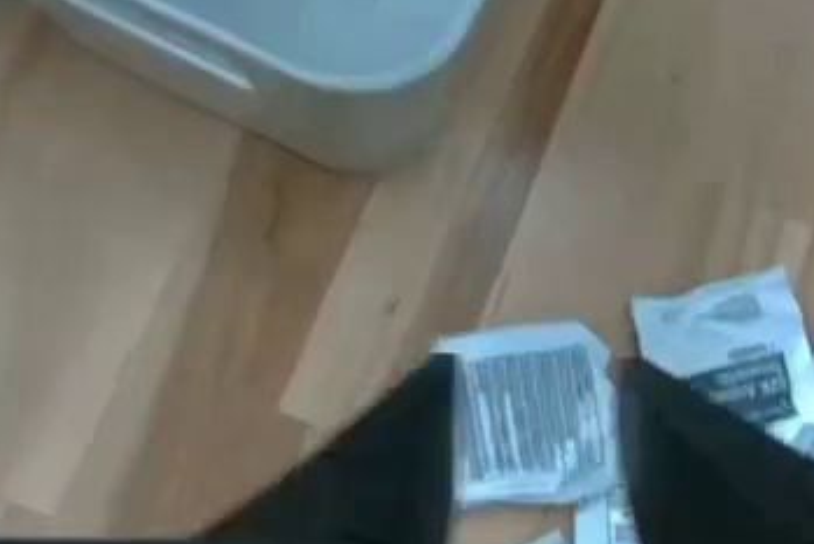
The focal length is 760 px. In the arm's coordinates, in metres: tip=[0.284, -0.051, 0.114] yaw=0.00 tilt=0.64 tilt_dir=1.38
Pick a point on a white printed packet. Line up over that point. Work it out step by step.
White printed packet: at (523, 414)
Going straight down, the gripper lands at: (455, 446)
Gap right in the image ≈ 0.019 m
Gap up in the image ≈ 0.009 m
Image right, in the arm's axes = (cos(yaw), sin(yaw)) = (cos(0.00), sin(0.00)) = (1.000, 0.000)
Image up, in the arm's axes = (-sin(yaw), cos(yaw)) = (0.000, 1.000)
Move = gap right × image right + gap up × image up = 0.019 × (1.000, 0.000) + 0.009 × (0.000, 1.000) = (0.019, 0.009) m
New position = tip + move = (0.284, -0.051) + (0.019, 0.009) = (0.303, -0.042) m
Distance to move = √(0.019² + 0.009²) = 0.021 m
Already lined up (within 0.02 m)? 0.021 ≥ 0.02, so no
